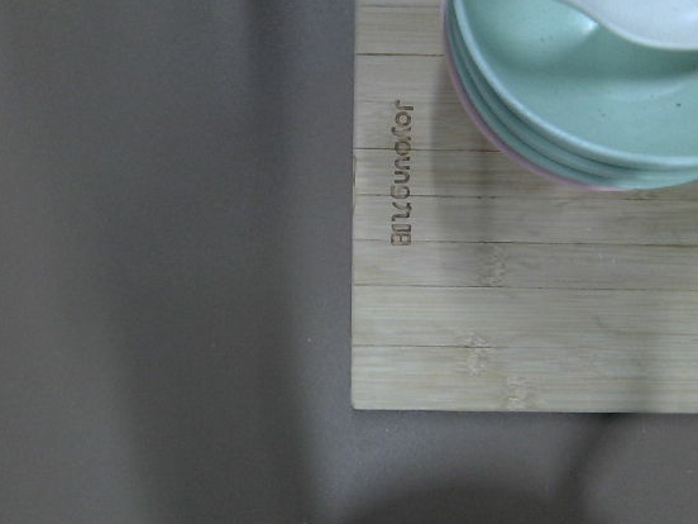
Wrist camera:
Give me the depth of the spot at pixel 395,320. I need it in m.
0.295 m, roughly.
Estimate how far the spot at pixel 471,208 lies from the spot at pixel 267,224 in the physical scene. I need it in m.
About 0.106 m apart.
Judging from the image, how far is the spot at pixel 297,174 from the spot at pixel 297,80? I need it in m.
Close to 0.048 m.
